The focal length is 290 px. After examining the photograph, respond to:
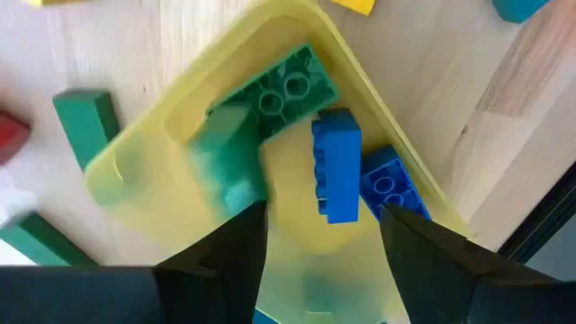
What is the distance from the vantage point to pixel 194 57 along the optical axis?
160 mm

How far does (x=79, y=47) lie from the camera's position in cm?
15.6

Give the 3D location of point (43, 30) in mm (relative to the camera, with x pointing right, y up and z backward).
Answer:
(-129, 71, -151)

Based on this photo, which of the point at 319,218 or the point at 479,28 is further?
the point at 319,218

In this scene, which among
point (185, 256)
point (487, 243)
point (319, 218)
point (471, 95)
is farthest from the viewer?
point (487, 243)

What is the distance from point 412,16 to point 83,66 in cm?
18.1

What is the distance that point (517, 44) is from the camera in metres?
0.160

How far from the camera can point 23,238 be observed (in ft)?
0.700

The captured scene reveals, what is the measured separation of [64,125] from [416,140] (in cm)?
21.4

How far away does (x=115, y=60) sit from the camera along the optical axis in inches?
6.30

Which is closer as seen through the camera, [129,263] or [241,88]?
[241,88]

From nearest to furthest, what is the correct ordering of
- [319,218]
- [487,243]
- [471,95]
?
1. [471,95]
2. [319,218]
3. [487,243]

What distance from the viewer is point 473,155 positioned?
19.9cm

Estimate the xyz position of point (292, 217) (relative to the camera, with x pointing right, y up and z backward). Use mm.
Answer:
(1, -40, -223)

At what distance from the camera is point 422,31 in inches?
6.11

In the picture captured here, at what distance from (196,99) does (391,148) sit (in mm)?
122

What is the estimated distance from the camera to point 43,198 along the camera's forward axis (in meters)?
0.212

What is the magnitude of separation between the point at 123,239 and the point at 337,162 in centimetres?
19.2

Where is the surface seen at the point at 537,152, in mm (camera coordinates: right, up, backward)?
(171, 9, -199)

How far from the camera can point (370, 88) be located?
0.547 ft

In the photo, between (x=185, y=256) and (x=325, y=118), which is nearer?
(x=185, y=256)

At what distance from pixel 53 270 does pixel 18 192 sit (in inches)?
9.46

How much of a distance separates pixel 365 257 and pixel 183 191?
16.0cm
